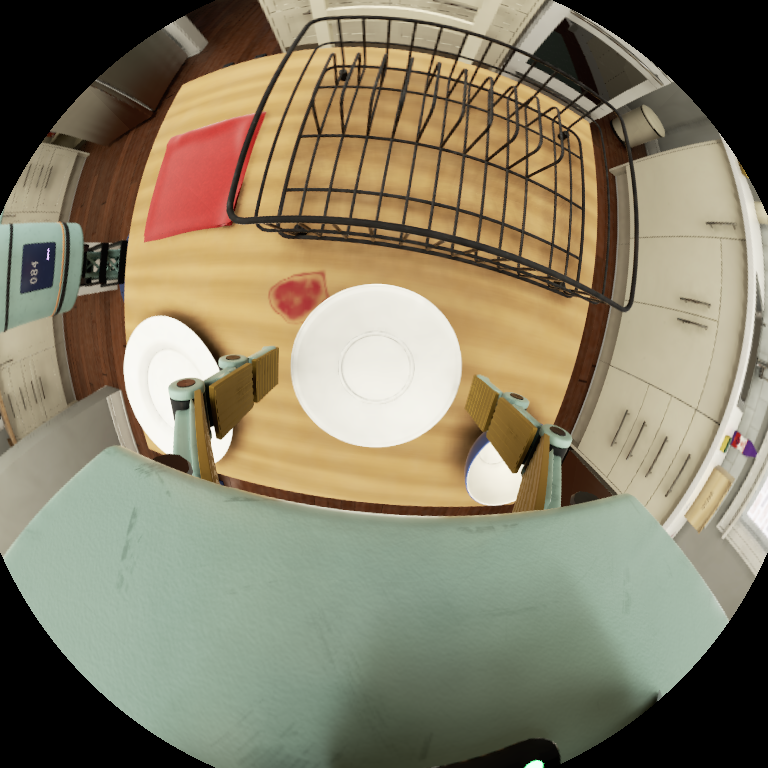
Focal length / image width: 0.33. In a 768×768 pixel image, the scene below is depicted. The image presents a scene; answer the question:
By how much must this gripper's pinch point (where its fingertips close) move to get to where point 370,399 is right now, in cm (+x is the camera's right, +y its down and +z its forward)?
(-0.6, 1.7, 3.7)

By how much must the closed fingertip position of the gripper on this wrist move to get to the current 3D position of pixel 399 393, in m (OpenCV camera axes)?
(0.021, 0.011, 0.034)

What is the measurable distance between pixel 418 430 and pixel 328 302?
140 millimetres

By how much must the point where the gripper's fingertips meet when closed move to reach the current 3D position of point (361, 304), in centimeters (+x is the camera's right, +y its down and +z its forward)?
(-1.2, -6.2, -0.2)

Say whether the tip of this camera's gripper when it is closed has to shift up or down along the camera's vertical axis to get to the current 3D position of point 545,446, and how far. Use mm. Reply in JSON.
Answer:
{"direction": "down", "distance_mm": 33}

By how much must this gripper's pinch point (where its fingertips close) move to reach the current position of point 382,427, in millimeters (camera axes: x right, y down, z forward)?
(5, 44, 38)

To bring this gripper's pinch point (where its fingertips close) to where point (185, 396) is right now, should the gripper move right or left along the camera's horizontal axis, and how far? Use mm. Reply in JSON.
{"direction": "left", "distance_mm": 88}

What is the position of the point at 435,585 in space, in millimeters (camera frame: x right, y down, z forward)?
(6, 22, 21)

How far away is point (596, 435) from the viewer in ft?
3.31

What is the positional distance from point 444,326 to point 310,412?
14.1cm

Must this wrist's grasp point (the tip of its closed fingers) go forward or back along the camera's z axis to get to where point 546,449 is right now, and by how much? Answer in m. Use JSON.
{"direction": "back", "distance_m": 0.100}

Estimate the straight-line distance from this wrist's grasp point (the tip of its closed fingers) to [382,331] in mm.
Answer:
45

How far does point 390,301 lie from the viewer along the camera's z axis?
19.7cm

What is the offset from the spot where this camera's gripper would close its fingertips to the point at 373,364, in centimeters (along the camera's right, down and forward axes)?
(-0.3, -1.5, 2.5)

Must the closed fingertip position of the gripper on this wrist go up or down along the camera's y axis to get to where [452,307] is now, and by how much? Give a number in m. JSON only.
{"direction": "up", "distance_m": 0.094}

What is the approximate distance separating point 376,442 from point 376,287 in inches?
5.54

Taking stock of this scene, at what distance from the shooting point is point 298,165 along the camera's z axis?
0.744ft

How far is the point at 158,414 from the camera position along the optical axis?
0.34 metres

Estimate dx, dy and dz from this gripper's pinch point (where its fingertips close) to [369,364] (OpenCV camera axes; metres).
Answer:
(-0.006, -0.015, 0.025)

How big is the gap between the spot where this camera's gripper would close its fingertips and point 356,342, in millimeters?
42
